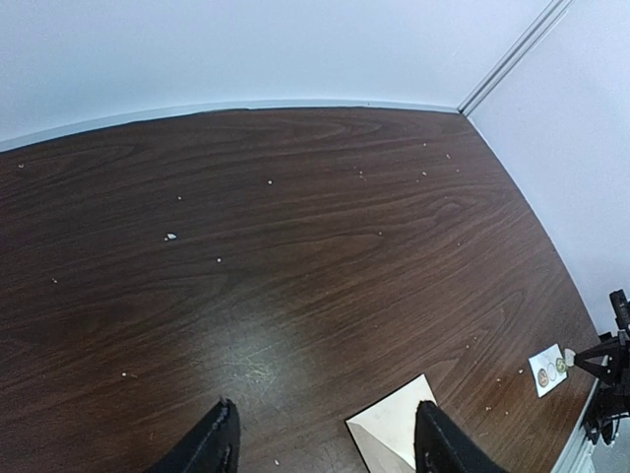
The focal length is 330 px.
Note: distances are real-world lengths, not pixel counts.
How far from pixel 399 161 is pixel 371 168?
6.8cm

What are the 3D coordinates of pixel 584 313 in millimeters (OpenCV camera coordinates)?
(591, 151, 581)

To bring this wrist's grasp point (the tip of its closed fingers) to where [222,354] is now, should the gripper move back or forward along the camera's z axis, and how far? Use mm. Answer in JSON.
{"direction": "forward", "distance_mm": 186}

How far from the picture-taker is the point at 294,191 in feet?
1.31

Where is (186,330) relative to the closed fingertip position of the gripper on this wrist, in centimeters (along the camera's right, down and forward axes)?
(-12.4, 2.2, 18.2)

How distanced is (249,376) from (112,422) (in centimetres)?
13.1

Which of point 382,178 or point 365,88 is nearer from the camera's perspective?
point 382,178

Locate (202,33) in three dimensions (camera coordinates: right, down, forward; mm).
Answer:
(-145, -256, 323)

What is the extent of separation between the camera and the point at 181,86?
1.231 feet

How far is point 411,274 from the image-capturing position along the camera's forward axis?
1.363 ft

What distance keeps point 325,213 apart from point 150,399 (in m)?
0.28

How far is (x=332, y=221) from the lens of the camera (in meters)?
0.40

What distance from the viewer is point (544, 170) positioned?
2.202 feet

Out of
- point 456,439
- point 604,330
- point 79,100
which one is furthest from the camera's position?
point 604,330

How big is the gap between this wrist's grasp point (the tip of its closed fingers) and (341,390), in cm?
23.1

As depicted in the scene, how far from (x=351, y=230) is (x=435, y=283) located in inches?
5.33

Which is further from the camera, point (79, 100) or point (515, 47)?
point (515, 47)

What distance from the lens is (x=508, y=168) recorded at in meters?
0.74

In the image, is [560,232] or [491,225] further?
[560,232]

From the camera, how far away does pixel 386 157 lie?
0.51 meters

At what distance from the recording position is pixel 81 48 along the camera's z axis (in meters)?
0.25

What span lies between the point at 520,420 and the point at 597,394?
29.4cm

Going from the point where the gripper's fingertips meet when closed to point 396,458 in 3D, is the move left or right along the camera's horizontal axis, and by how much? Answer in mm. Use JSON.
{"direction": "right", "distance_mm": 74}

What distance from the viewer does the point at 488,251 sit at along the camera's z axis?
1.678ft

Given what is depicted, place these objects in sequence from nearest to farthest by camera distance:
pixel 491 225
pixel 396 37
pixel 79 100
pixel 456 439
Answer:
pixel 456 439 < pixel 79 100 < pixel 396 37 < pixel 491 225

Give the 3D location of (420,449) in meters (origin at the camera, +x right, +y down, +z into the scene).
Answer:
(0.029, 0.060, 0.083)

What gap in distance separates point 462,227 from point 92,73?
569 mm
